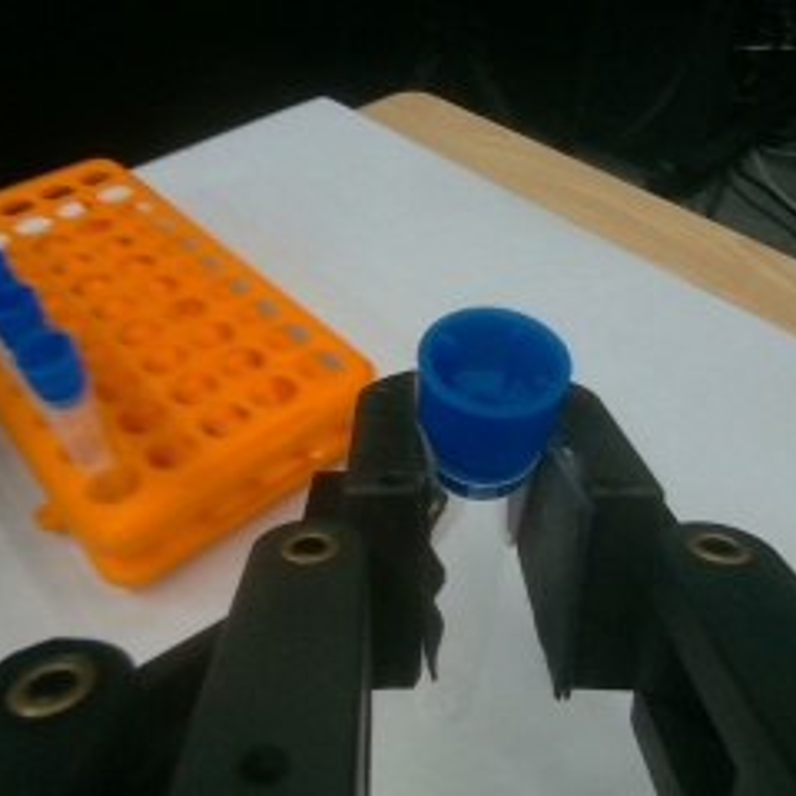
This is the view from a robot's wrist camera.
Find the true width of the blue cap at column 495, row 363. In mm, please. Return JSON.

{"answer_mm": 13}

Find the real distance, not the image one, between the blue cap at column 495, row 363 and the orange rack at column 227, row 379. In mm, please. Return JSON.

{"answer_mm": 225}

